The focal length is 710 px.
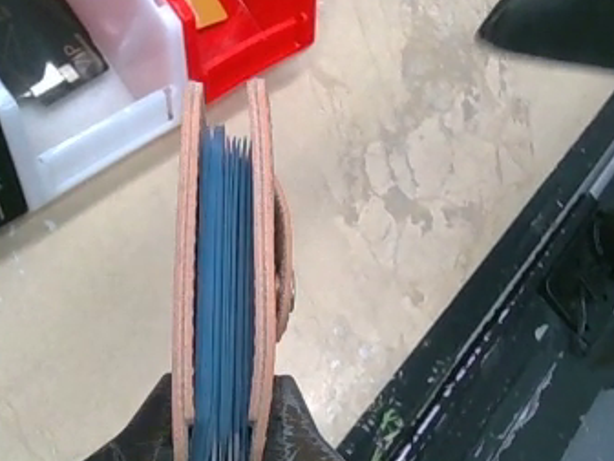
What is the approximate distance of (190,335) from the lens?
4.09 inches

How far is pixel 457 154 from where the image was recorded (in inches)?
23.94

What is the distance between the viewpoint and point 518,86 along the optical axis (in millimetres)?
674

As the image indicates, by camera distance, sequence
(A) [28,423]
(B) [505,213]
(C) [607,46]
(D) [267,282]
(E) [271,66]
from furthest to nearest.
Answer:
(B) [505,213], (E) [271,66], (A) [28,423], (C) [607,46], (D) [267,282]

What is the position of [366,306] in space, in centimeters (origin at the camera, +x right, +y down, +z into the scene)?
(4.3, 5.6, 51.7)

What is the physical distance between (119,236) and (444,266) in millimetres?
260

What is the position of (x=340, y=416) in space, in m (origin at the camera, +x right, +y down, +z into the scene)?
(0.023, 0.127, 0.482)

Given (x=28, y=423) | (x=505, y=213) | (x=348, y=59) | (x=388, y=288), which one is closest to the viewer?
(x=28, y=423)

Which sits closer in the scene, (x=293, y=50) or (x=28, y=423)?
(x=28, y=423)

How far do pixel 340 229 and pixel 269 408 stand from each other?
0.415 m

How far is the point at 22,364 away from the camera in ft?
1.271

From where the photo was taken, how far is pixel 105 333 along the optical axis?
1.365 ft

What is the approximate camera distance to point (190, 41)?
421 mm

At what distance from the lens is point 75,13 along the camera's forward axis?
45.8 centimetres

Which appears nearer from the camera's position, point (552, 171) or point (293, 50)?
point (293, 50)

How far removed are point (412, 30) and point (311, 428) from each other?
0.559 metres

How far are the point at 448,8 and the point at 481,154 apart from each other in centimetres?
13.9

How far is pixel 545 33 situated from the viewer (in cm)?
15.9

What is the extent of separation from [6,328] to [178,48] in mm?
188

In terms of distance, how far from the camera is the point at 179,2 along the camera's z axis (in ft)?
1.350

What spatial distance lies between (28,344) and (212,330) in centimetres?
32.4

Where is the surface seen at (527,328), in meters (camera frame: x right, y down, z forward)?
(0.180, 0.081, 0.588)

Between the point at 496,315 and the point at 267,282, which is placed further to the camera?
the point at 496,315
